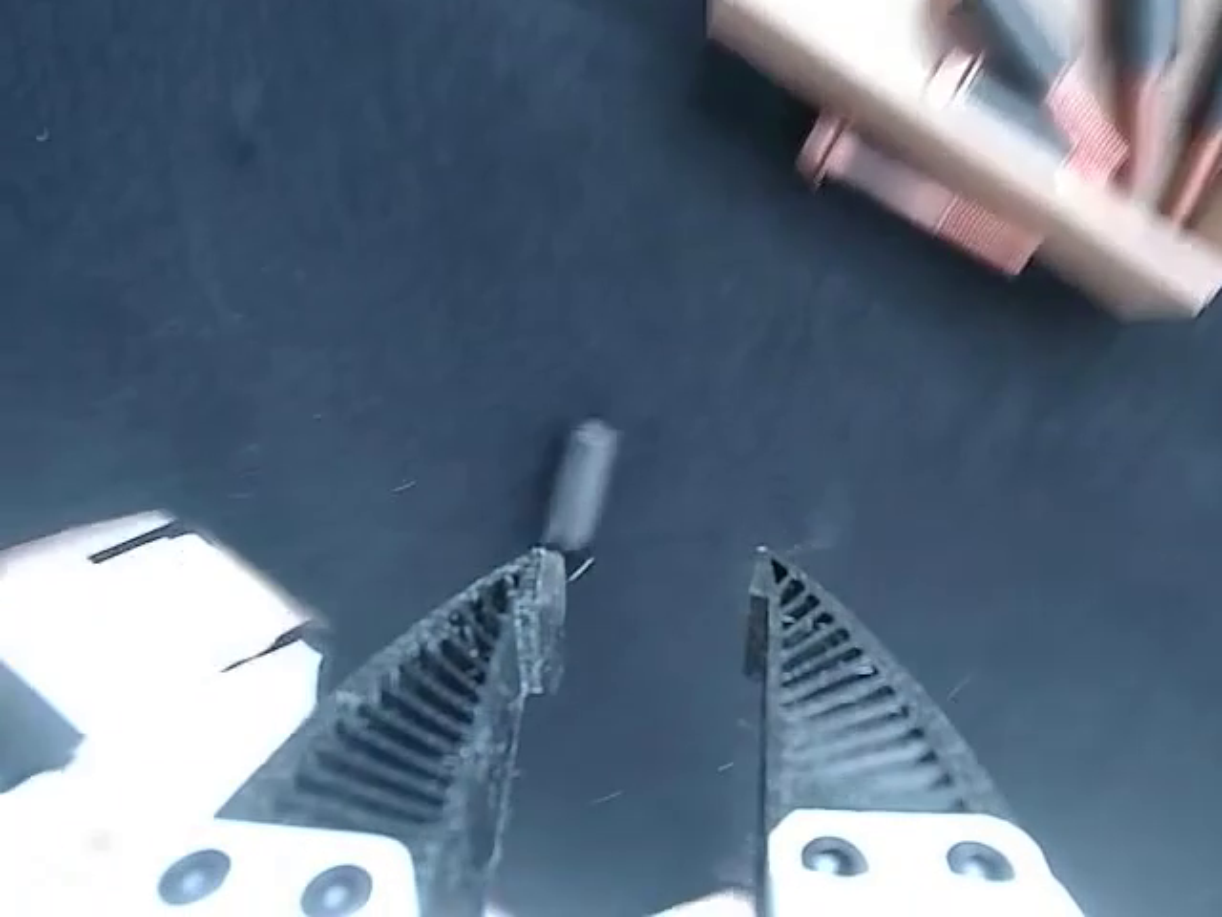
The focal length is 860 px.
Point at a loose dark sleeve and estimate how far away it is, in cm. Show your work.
Pixel: (579, 478)
Opposite edges: (555, 479), (609, 493)
Size in the image = sqrt((609 - 555)**2 + (493 - 479)**2) = 56 px
Actual size ~ 1.8 cm
Distance from the camera = focal length * actual size / size in the image = 860 * 1.8 / 56 = 27.6 cm
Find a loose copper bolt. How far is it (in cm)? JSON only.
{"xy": [923, 201], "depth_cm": 24.9}
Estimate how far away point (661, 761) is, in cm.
28.7
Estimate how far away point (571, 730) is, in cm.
28.7
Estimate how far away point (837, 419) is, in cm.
26.6
